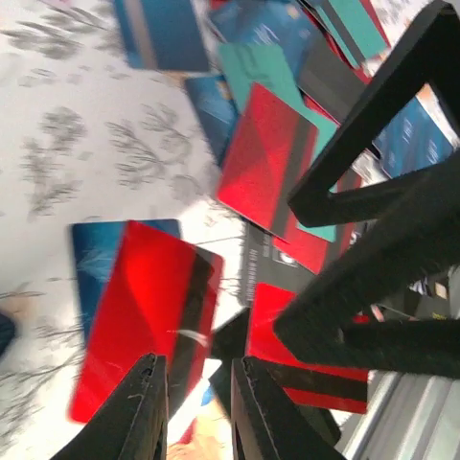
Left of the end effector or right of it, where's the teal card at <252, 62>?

right

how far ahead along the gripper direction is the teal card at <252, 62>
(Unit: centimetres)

20.5

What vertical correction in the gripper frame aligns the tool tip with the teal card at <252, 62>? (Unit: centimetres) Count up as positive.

5.6

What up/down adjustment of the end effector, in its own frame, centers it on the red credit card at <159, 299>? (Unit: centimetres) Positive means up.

-3.6

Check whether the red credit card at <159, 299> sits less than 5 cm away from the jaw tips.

No.

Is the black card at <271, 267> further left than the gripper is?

No.

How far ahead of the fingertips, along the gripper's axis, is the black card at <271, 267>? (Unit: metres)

0.121

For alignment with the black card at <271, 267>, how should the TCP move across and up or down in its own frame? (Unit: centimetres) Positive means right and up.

(3.8, -4.1)

